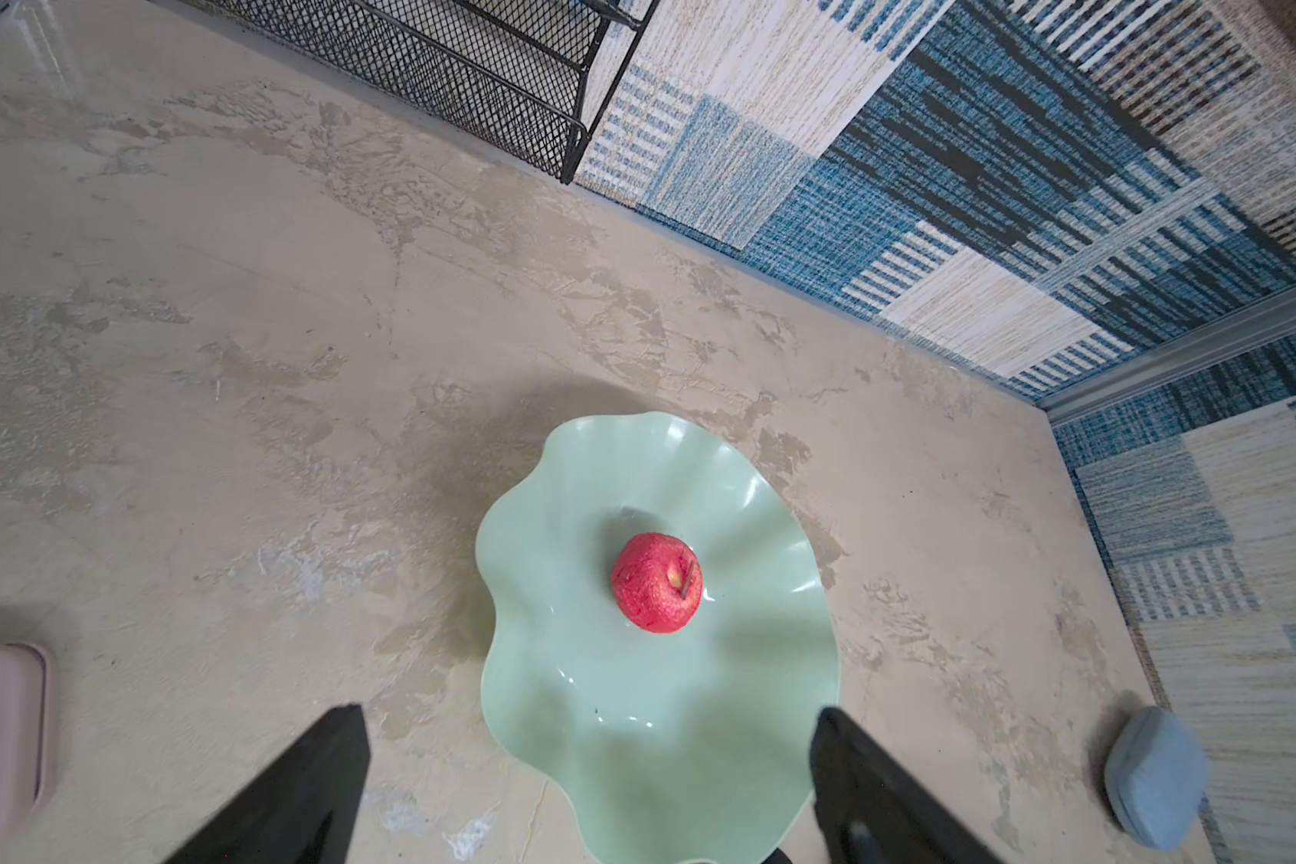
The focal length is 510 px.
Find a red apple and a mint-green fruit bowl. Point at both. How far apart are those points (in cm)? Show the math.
Red apple: at (656, 569), depth ≈ 30.0 cm
Mint-green fruit bowl: at (667, 725), depth ≈ 31.2 cm
Difference across the image ≈ 9.2 cm
Depth difference = 31.2 - 30.0 = 1.2 cm
Distance = sqrt(difference across the image^2 + depth difference^2) = sqrt(9.2^2 + 1.2^2) = 9.3 cm
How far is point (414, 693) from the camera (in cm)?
27.0
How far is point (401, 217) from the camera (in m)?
0.386
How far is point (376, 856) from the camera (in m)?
0.239
